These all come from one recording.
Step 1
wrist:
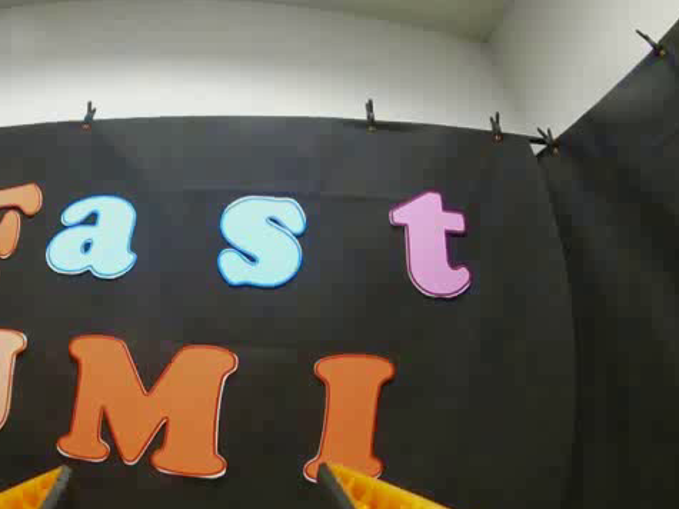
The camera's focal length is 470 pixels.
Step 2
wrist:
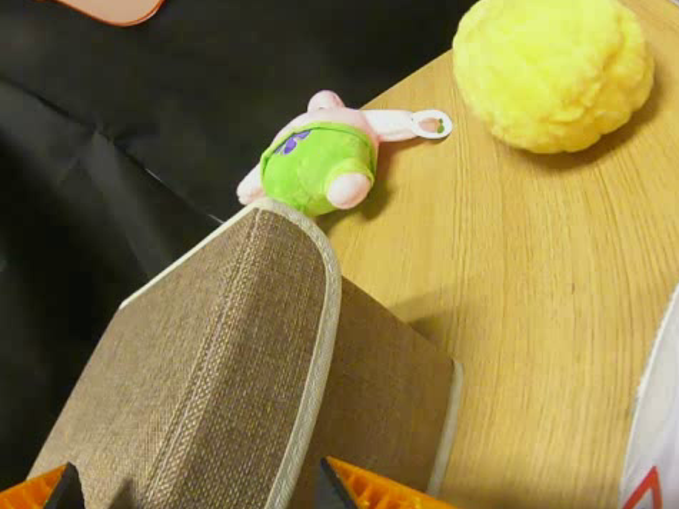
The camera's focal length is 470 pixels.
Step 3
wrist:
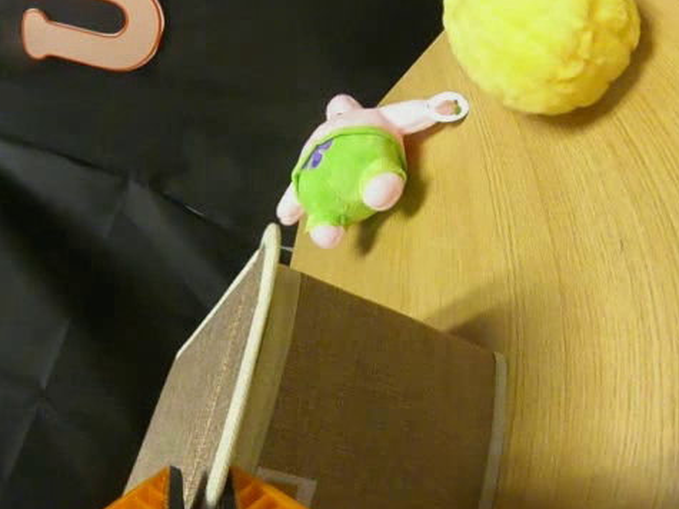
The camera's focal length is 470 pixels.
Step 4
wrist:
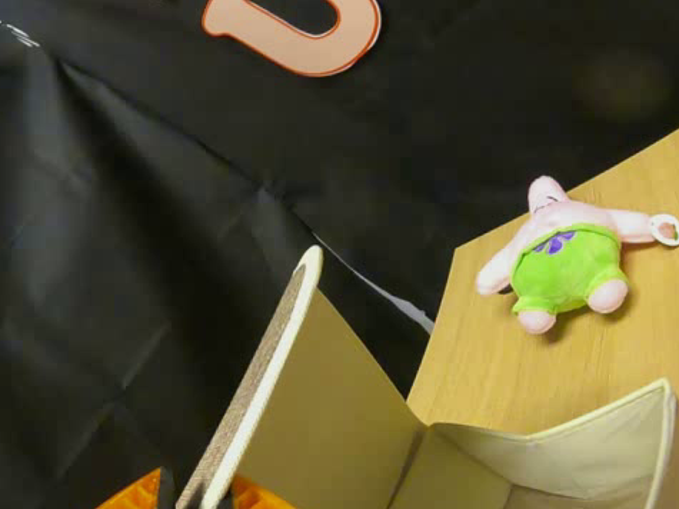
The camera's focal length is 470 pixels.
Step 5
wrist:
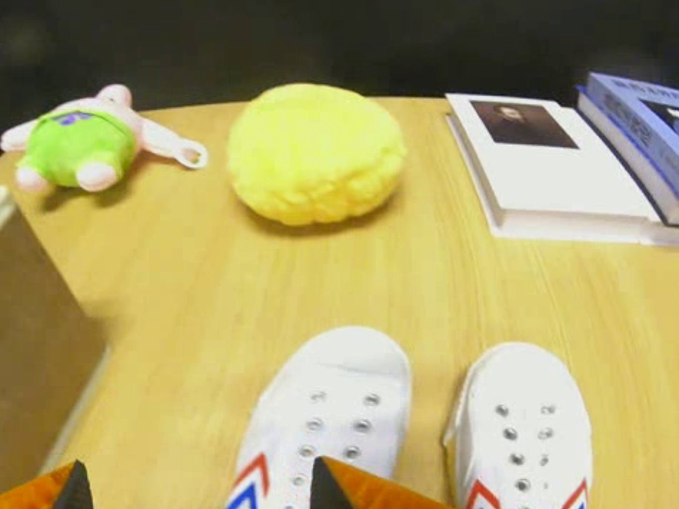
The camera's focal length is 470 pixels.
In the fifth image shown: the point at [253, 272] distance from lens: 1.3 ft
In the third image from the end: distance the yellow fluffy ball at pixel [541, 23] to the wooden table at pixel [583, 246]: 0.5 ft
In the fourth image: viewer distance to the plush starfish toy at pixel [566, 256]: 1.5 ft
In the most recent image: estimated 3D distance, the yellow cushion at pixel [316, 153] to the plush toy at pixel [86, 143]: 0.9 ft
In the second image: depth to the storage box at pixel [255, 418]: 0.5 ft
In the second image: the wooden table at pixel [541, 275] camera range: 1.0 ft
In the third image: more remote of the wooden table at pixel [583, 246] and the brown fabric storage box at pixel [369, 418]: the wooden table
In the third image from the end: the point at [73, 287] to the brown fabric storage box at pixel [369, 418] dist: 2.9 ft
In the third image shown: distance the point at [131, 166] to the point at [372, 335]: 3.5 ft
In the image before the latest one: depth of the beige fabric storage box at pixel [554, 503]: 1.0 ft
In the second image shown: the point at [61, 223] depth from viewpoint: 2.9 ft
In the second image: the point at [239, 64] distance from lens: 2.6 ft
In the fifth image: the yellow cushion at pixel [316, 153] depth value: 1.2 ft
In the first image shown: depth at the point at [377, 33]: 7.5 ft
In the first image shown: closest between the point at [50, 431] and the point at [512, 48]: the point at [50, 431]
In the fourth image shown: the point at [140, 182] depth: 3.1 ft
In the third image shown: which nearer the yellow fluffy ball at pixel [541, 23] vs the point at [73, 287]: the yellow fluffy ball at pixel [541, 23]
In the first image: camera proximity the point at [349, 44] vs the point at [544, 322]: the point at [544, 322]
